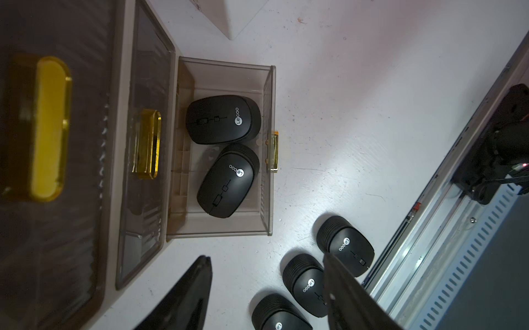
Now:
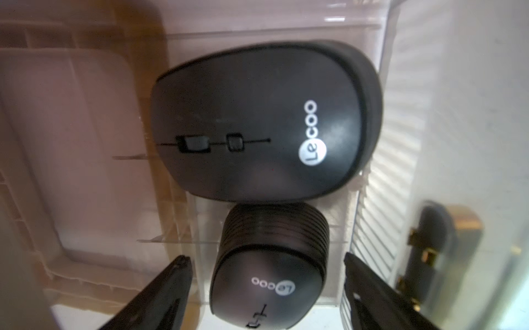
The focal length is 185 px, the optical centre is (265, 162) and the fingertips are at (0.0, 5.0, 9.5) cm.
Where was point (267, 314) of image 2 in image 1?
[228, 186]
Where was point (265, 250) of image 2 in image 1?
[233, 154]
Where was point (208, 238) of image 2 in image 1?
[197, 169]
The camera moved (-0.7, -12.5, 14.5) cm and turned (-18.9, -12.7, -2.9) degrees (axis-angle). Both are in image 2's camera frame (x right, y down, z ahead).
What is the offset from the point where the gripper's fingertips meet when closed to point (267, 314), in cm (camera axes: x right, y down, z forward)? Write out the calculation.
Match in image 1: (228, 186)
Lens distortion: small
Without the rotation = (228, 186) rotated by (18.9, 12.7, 2.9) degrees = (270, 123)
Parallax in y = 123 - 314 = -191 px
Pixels from centre = 123 - 162 = -39 px
Depth = (focal length * move down - pixels from centre * move ahead) / parallax = (185 * (-12.5) - (-39) * 14.5) / (-191) = (-2312.5 - (-565.5)) / (-191) = -1747 / (-191) = 9.1 cm
Right of the camera ≈ 0.1 cm
Down from the camera ≈ 7.0 cm
Offset = (right, down, depth) - fingertips = (0.1, 7.0, 9.1) - (0.0, 5.0, 9.5) = (0.1, 2.0, -0.4) cm
Would closing now pinch that exact spot? maybe
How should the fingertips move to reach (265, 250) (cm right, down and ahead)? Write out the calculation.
Match in image 1: (233, 154)
Lens distortion: small
Without the rotation = (233, 154) rotated by (18.9, 12.7, 2.9) degrees = (276, 89)
Parallax in y = 89 - 250 = -161 px
Pixels from centre = 89 - 162 = -73 px
Depth = (focal length * move down - pixels from centre * move ahead) / parallax = (185 * (-12.5) - (-73) * 14.5) / (-161) = (-2312.5 - (-1058.5)) / (-161) = -1254 / (-161) = 7.8 cm
Right of the camera ≈ 0.0 cm
Down from the camera ≈ 3.5 cm
Offset = (right, down, depth) - fingertips = (0.0, 3.5, 7.8) - (0.0, 5.0, 9.5) = (0.0, -1.5, -1.7) cm
Would closing now pinch that exact spot? no
